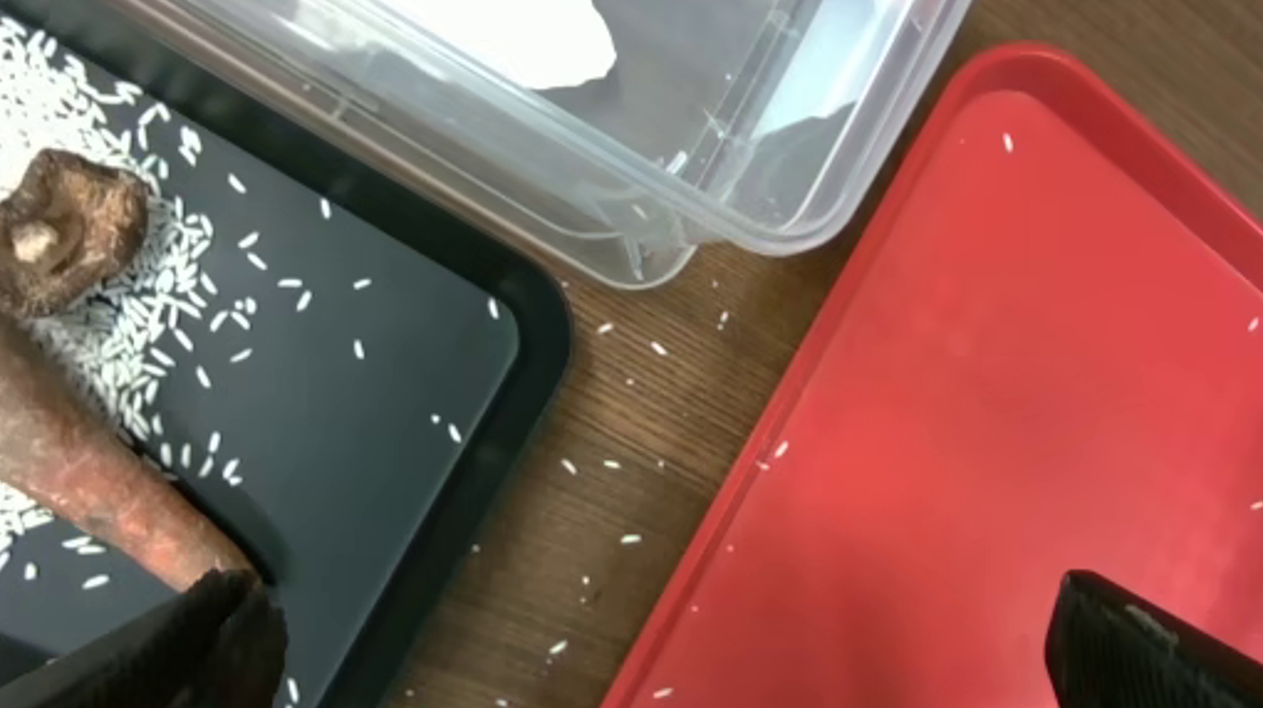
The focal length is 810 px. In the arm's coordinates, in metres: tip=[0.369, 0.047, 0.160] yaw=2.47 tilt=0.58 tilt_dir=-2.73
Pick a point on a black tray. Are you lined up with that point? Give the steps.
Black tray: at (451, 268)
Where the gripper would land: (510, 462)
Gap right in the picture ≈ -0.018 m
Gap up in the picture ≈ 0.060 m
Picture right, in the arm's axes = (cos(yaw), sin(yaw)) = (cos(2.47), sin(2.47)) = (-0.783, 0.622)
Picture up, in the arm's axes = (-sin(yaw), cos(yaw)) = (-0.622, -0.783)
Move = gap right × picture right + gap up × picture up = -0.018 × (-0.783, 0.622) + 0.060 × (-0.622, -0.783) = (-0.023, -0.058) m
Goal = tip + move = (0.369, 0.047) + (-0.023, -0.058) = (0.346, -0.011) m
Distance to move = √((-0.023)² + (-0.058)²) = 0.062 m
Lined up (within 0.02 m)? 0.062 ≥ 0.02, so no
